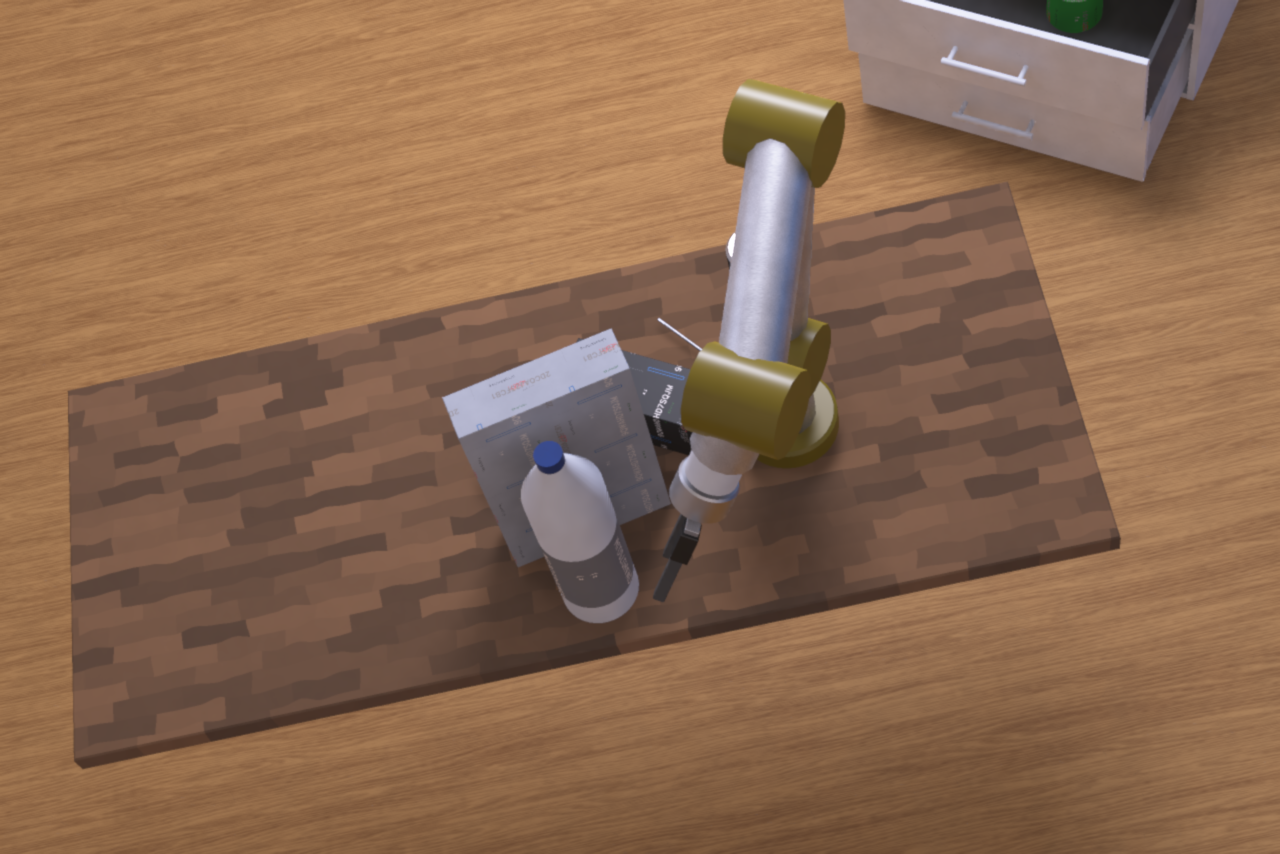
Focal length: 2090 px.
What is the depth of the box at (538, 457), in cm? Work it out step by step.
Actual size ~ 18.8 cm
Edge pixels: (479, 482), (643, 415)
Apparent size = sqrt((643 - 479)**2 + (482 - 415)**2) = 177 px
Depth = focal length * actual size / apparent size = 2090 * 18.8 / 177 = 222.0 cm
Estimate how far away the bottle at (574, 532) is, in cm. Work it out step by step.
Actual size ~ 8.5 cm
Edge pixels: (540, 546), (615, 516)
Apparent size = sqrt((615 - 540)**2 + (546 - 516)**2) = 81 px
Depth = focal length * actual size / apparent size = 2090 * 8.5 / 81 = 219.3 cm
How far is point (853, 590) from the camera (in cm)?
232.0
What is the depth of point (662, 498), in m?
2.393
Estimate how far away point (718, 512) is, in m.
2.061
